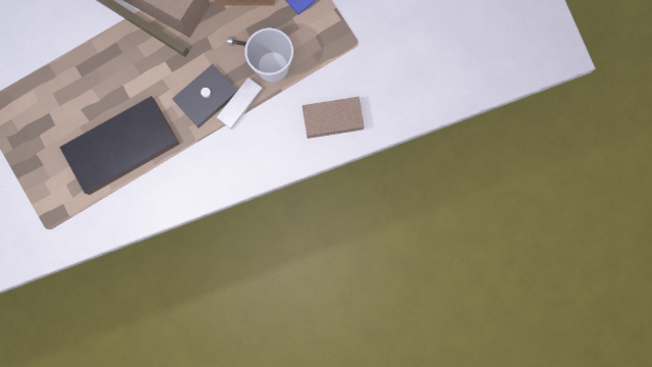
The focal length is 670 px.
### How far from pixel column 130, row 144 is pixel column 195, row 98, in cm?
13

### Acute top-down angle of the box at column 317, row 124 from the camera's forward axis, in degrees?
78

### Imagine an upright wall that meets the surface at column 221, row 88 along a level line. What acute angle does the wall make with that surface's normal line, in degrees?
0

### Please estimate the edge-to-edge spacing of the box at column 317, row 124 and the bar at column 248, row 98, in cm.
7

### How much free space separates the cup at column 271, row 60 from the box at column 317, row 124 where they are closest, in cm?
6

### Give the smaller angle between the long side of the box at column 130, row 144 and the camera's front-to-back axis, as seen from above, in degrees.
57

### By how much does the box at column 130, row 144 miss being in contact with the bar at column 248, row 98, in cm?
7

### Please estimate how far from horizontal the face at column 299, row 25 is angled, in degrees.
0

